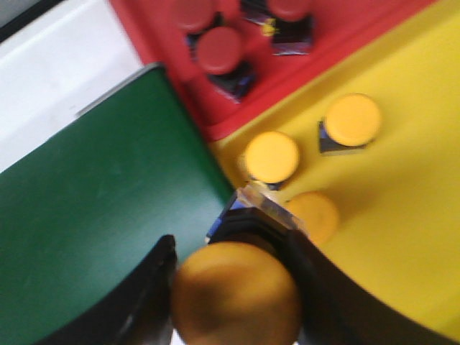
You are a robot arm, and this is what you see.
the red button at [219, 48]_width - 0.035 meters.
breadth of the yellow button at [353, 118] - 0.036 meters.
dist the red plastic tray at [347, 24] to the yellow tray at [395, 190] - 0.160 meters.
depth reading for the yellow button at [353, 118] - 0.245 meters.
